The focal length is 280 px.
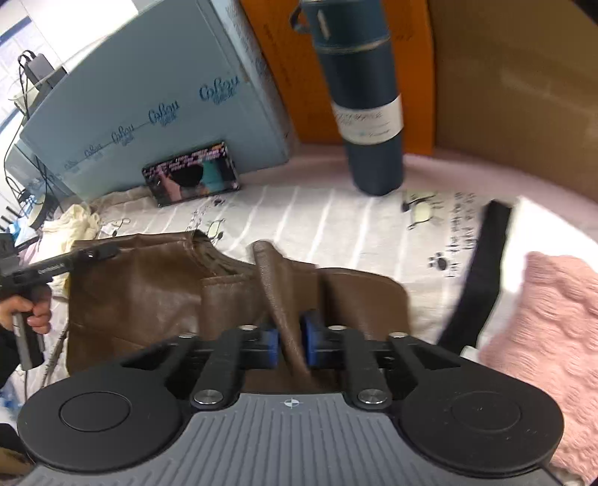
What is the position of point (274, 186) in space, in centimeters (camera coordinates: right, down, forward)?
(-2.1, -8.0, 34.5)

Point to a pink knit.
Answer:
[542, 337]

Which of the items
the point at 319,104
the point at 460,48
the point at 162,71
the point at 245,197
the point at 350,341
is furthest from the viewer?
the point at 245,197

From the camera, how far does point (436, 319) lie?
7.74 inches

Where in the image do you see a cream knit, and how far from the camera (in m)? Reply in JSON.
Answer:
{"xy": [75, 224], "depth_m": 0.381}

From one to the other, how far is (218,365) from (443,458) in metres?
0.060

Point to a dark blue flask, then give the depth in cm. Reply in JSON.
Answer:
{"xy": [359, 97], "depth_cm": 19.9}

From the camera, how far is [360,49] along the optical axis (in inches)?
6.31

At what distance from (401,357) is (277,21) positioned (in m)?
0.312

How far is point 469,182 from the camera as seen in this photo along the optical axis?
0.254 metres

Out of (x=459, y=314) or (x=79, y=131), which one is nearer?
(x=459, y=314)

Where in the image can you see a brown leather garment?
(150, 284)

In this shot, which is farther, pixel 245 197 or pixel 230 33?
pixel 245 197

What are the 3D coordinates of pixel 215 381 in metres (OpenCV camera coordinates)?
(-0.019, 0.033, 0.062)

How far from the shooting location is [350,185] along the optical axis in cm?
30.6

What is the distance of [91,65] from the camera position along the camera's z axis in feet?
0.734

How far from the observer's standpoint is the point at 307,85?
0.289m

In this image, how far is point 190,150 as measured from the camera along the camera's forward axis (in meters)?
0.349

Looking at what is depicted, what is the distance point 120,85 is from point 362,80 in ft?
0.945

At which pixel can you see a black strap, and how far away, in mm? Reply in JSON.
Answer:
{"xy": [482, 262], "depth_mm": 199}

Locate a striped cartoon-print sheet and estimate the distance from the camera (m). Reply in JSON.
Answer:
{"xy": [299, 217], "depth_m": 0.306}

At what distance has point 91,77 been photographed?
0.238m

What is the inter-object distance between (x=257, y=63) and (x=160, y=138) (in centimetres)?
16.9
